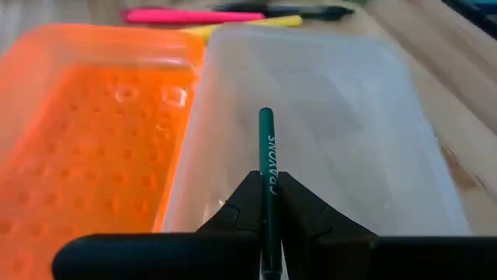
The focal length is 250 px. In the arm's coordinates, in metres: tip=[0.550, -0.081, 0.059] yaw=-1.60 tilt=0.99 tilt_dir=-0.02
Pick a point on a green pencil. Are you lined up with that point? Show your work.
Green pencil: pixel (266, 148)
Going straight down, the gripper lands at: (273, 185)
Gap right in the picture ≈ -0.003 m
Gap up in the picture ≈ 0.011 m
Picture right, in the arm's axes = (cos(yaw), sin(yaw)) = (cos(-1.60), sin(-1.60)) = (-0.029, -1.000)
Picture up, in the arm's axes = (-sin(yaw), cos(yaw)) = (1.000, -0.029)
Move = gap right × picture right + gap up × picture up = -0.003 × (-0.029, -1.000) + 0.011 × (1.000, -0.029) = (0.011, 0.003) m
Target = tip + move = (0.550, -0.081) + (0.011, 0.003) = (0.561, -0.078) m
Distance to move = √(0.011² + 0.003²) = 0.011 m
Lined up (within 0.02 m)? 0.011 < 0.02, so yes
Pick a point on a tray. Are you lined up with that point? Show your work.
Tray: pixel (342, 117)
Going straight down, the gripper lands at: (273, 185)
Gap right in the picture ≈ 0.060 m
Gap up in the picture ≈ 0.080 m
Picture right, in the arm's axes = (cos(yaw), sin(yaw)) = (cos(-1.60), sin(-1.60)) = (-0.029, -1.000)
Picture up, in the arm's axes = (-sin(yaw), cos(yaw)) = (1.000, -0.029)
Move = gap right × picture right + gap up × picture up = 0.060 × (-0.029, -1.000) + 0.080 × (1.000, -0.029) = (0.078, -0.062) m
Target = tip + move = (0.550, -0.081) + (0.078, -0.062) = (0.628, -0.143) m
Distance to move = √(0.078² + (-0.062)²) = 0.100 m
Lined up (within 0.02 m)? 0.100 ≥ 0.02, so no
